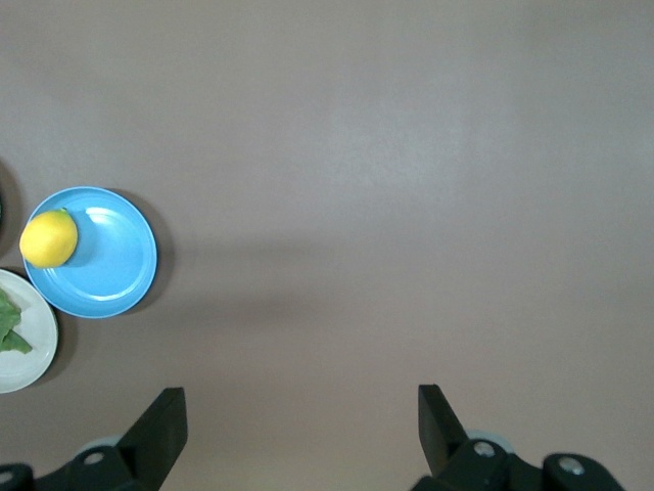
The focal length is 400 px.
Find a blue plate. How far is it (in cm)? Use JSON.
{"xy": [107, 275], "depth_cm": 60.2}
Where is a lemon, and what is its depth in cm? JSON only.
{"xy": [48, 239], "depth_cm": 52.9}
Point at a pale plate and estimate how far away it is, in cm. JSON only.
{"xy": [21, 370], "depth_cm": 60.8}
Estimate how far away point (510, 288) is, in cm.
61.5
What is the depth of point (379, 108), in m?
0.582
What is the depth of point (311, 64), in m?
0.574
